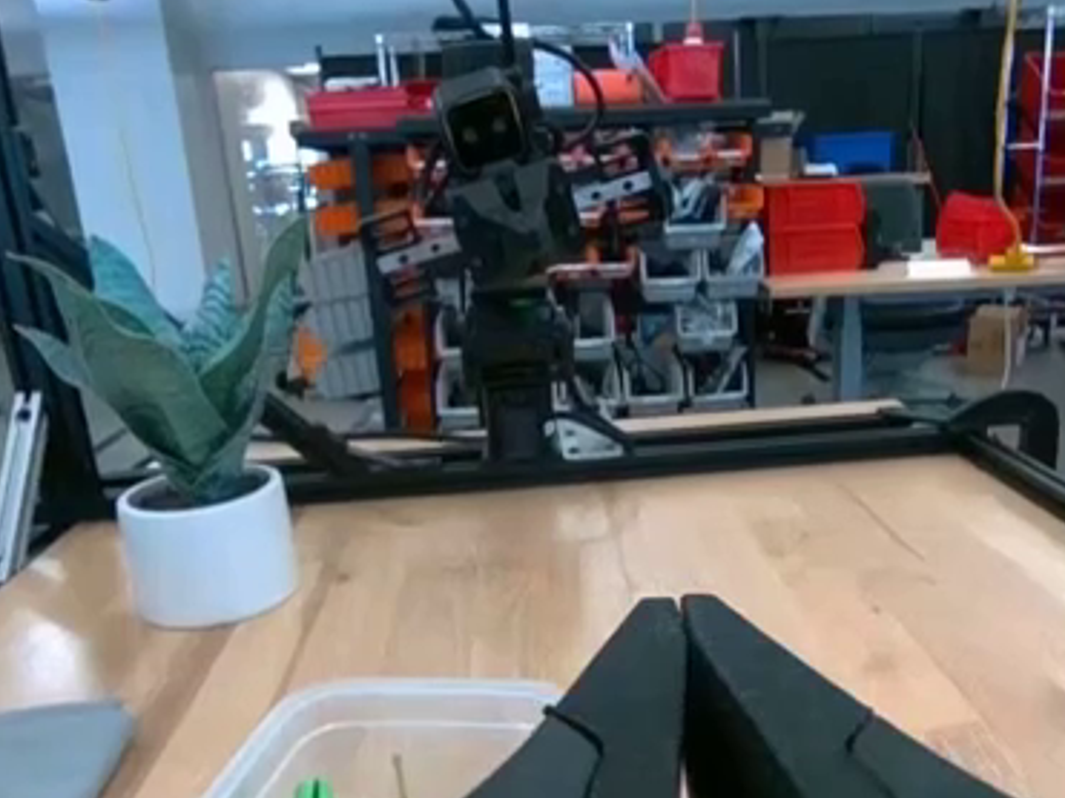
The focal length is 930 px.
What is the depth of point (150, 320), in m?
0.548
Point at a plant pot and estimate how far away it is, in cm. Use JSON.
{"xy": [213, 572], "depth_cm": 53.9}
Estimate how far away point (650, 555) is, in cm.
61.1
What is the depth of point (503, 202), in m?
0.529
